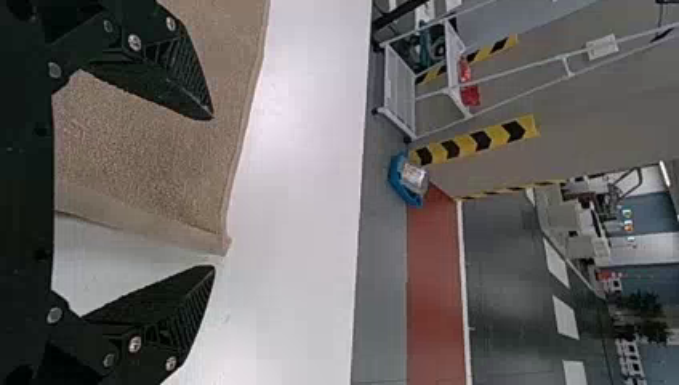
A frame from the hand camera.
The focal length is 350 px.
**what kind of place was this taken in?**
it looks like an indoor lab or workshop space.

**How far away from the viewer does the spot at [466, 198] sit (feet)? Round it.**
9

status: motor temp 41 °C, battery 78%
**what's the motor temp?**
the motor temp is 41 °C.

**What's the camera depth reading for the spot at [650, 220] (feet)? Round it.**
35

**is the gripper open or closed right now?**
the gripper is open, with a wide gap between its two fingers.

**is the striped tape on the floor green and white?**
no, it's yellow and black

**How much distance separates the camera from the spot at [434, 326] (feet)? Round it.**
7

